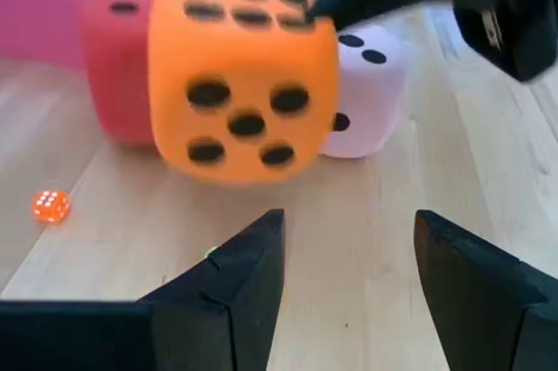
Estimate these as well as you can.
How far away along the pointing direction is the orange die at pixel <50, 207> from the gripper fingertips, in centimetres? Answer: 10.4 cm or so.
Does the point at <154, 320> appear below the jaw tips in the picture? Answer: Yes.
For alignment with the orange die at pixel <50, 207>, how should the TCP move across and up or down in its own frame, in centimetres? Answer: It's 16.3 cm left and 4.7 cm down in the gripper's frame.
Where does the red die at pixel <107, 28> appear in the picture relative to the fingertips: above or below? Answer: In the picture, the red die at pixel <107, 28> is above the fingertips.
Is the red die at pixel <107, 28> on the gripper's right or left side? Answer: From what I can see, left.
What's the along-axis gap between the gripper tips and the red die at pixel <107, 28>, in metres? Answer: Still 0.130 m.
